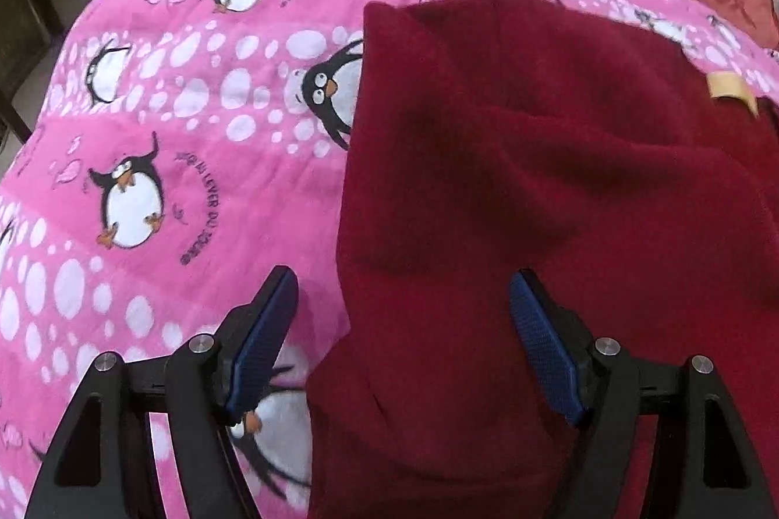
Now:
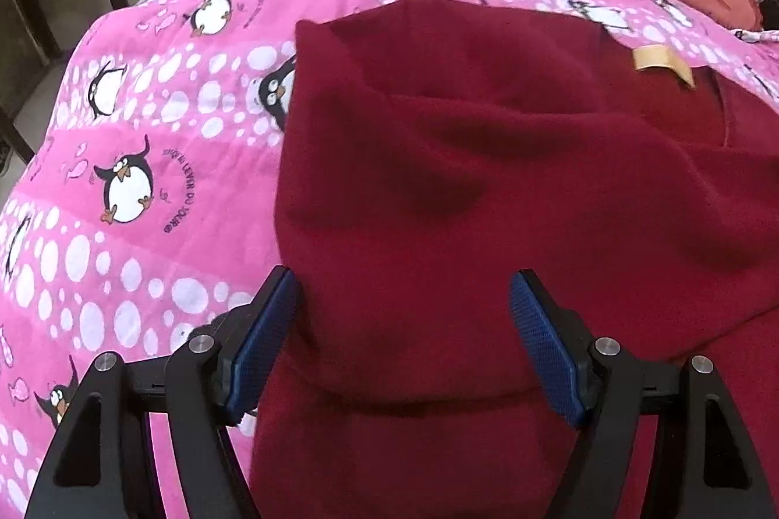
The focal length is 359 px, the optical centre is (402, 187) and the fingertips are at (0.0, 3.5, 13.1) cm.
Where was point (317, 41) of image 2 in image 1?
[394, 27]
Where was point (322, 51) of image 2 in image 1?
[401, 40]
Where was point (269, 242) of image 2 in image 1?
[317, 283]
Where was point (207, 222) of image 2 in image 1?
[236, 253]
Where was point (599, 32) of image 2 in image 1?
[678, 53]
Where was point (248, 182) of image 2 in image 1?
[289, 203]
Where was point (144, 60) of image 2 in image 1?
[154, 39]
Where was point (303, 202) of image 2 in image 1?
[376, 232]
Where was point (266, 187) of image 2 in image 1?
[312, 210]
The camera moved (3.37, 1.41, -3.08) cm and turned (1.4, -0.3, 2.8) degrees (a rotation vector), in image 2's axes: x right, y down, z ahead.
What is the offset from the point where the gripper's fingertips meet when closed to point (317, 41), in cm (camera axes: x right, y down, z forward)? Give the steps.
Match in image 1: (394, 27)
Lens distortion: too large to triangulate
Estimated depth ≈ 15.5 cm
Right of the camera ≈ -4.0 cm
Down from the camera ≈ -6.9 cm
From the fingertips = (right, down, depth) - fingertips = (-4.0, -6.9, 15.5) - (0.0, 3.5, 13.1) = (-4.0, -10.4, 2.4) cm
Would the fingertips close on that exact spot? no
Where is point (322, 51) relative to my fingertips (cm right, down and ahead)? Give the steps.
Match in image 1: (401, 40)
Lens distortion: too large to triangulate
Estimated depth ≈ 15.3 cm
Right of the camera ≈ -3.7 cm
Down from the camera ≈ -6.2 cm
From the fingertips = (right, down, depth) - fingertips = (-3.7, -6.2, 15.3) - (0.0, 3.5, 13.1) = (-3.7, -9.7, 2.2) cm
Would the fingertips close on that exact spot? no
